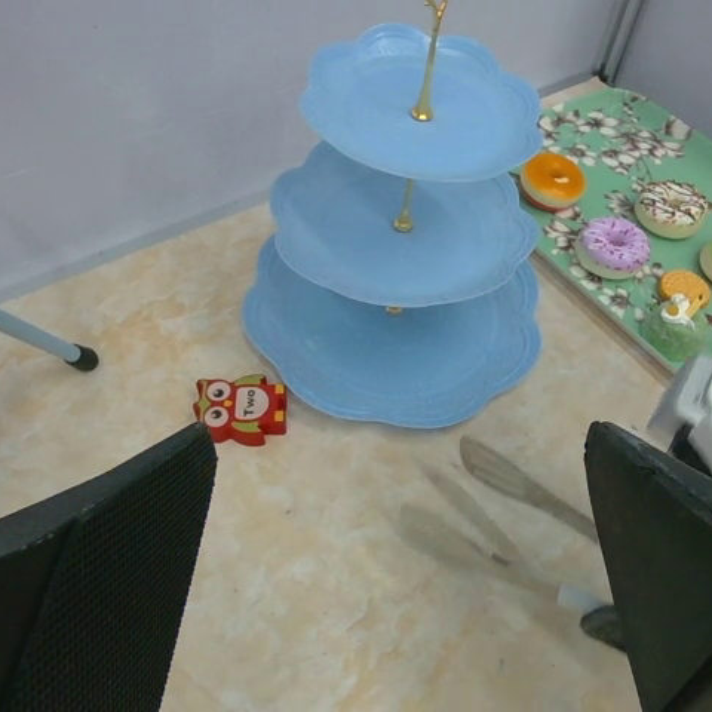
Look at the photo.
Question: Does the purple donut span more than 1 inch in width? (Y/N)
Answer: Y

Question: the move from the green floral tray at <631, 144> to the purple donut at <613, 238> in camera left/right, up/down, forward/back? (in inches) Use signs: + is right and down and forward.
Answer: (-2.7, +5.4, -5.6)

